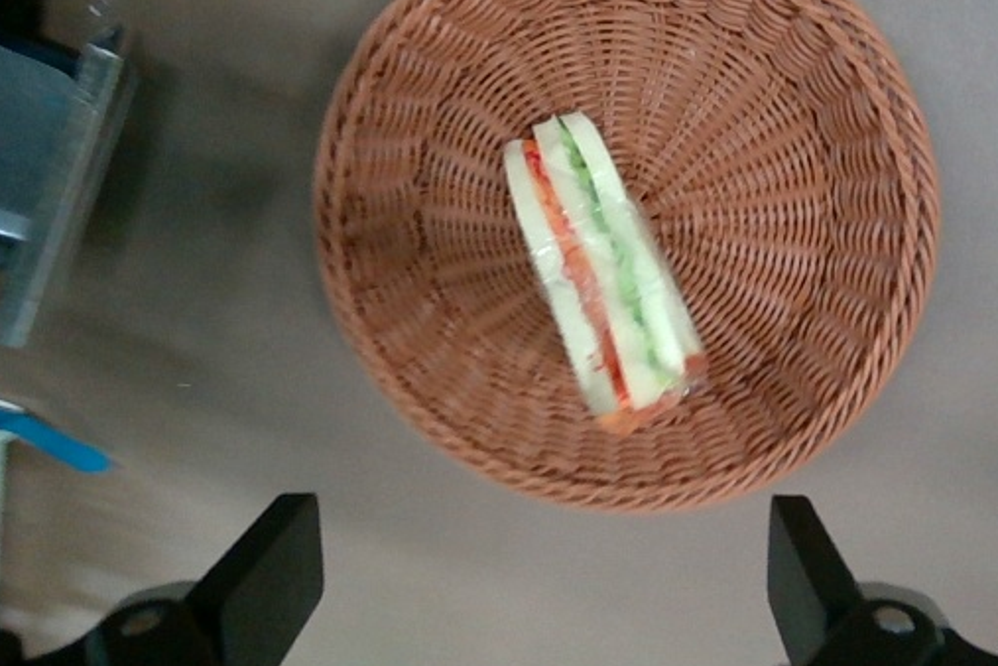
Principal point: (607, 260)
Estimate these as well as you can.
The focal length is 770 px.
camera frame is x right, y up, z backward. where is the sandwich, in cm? 0.9, -3.2, -30.8
